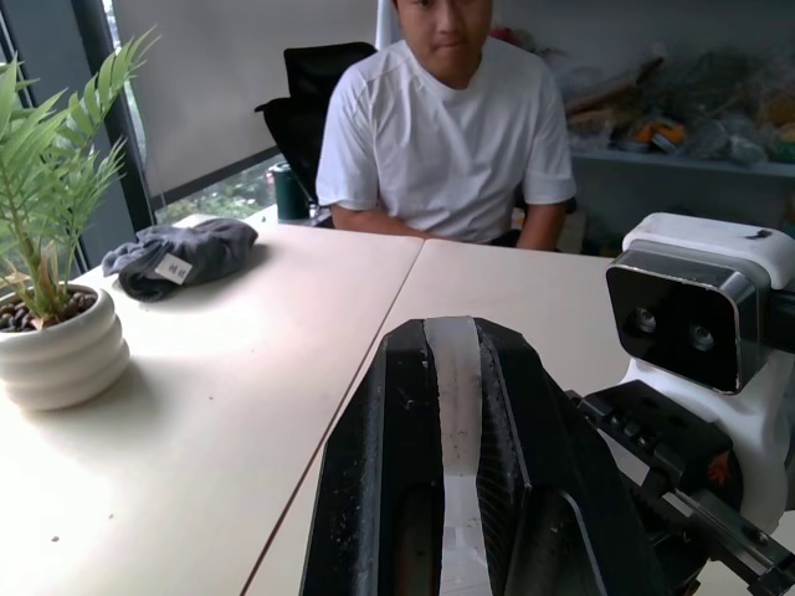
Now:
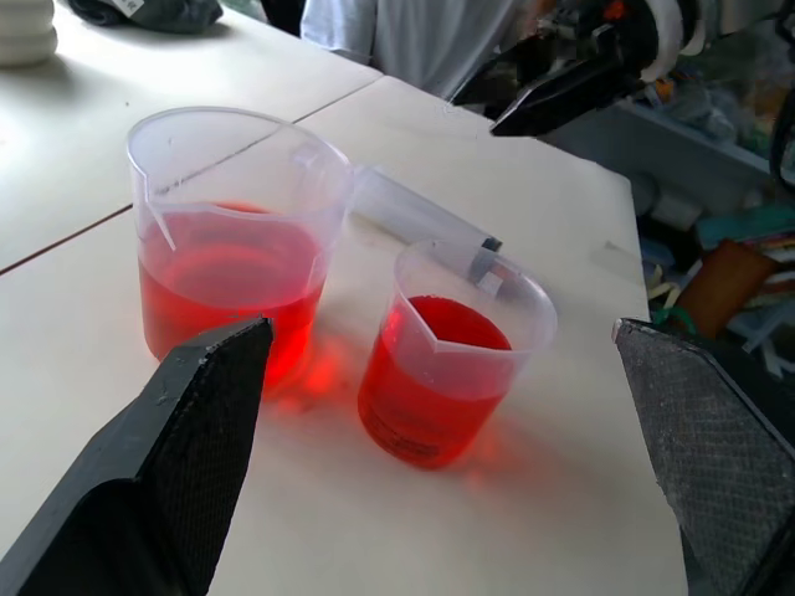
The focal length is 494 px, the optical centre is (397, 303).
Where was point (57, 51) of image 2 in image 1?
[130, 356]
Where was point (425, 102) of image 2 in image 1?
[473, 256]
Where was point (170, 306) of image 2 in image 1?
out of view
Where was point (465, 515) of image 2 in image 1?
out of view
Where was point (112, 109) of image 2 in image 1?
[198, 412]
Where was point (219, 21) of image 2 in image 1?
[256, 243]
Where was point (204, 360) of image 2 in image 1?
on the gripper
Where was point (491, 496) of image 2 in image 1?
out of view
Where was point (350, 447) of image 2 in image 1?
out of view
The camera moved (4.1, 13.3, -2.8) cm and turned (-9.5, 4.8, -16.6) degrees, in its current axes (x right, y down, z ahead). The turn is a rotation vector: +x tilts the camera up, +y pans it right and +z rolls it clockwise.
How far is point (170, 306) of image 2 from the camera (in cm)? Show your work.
In image 1: out of view, so can't triangulate
Depth ≈ 20.4 cm
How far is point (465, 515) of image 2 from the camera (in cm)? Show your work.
In image 1: out of view, so can't triangulate
Depth ≈ 22.8 cm
